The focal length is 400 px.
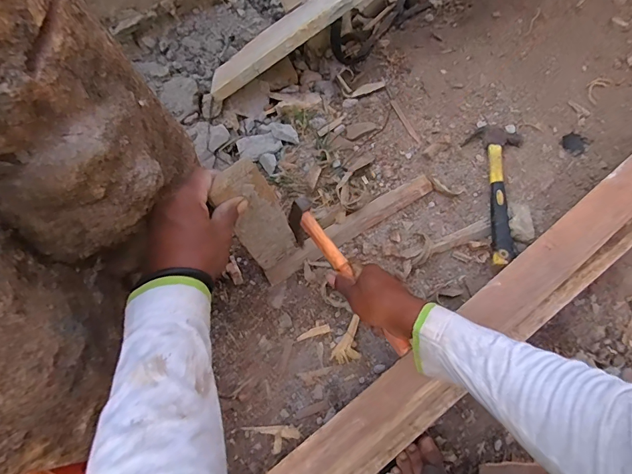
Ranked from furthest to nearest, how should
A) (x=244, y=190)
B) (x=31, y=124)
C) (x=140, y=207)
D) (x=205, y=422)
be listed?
(x=244, y=190), (x=140, y=207), (x=205, y=422), (x=31, y=124)

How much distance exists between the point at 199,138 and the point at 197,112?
62mm

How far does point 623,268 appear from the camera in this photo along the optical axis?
66.5 centimetres

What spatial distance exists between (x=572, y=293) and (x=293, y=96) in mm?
578

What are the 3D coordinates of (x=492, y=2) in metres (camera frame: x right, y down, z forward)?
(0.393, -0.520, 0.850)

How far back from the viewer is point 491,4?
0.849 metres

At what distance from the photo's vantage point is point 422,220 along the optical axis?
0.677 m

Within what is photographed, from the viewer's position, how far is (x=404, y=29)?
35.35 inches

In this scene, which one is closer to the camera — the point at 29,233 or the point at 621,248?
the point at 29,233

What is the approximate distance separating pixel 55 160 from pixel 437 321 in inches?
14.20

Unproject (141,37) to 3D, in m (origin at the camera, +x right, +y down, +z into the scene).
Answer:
(-0.322, -0.374, 0.780)

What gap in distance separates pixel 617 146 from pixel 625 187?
19.1 cm

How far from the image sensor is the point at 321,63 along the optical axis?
807 millimetres

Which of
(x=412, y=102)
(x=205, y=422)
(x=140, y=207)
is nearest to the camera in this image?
(x=205, y=422)

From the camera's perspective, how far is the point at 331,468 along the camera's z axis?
50.1 cm

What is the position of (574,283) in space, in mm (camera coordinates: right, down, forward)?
(388, 70, 574)

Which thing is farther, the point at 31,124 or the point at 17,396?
the point at 17,396

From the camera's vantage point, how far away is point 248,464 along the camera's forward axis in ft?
1.991

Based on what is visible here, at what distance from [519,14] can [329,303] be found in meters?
0.717

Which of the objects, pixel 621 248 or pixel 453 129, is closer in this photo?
pixel 621 248

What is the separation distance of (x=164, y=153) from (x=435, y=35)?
0.670 m

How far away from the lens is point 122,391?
29.6 cm

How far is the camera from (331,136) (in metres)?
0.727
